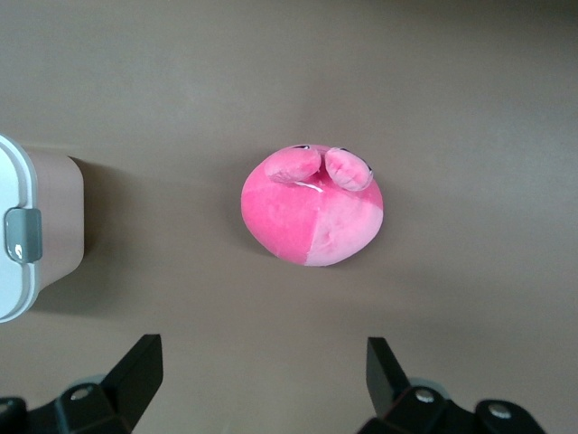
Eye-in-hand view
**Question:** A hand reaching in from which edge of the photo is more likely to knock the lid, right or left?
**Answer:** left

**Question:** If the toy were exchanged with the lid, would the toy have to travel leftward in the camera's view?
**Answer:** yes

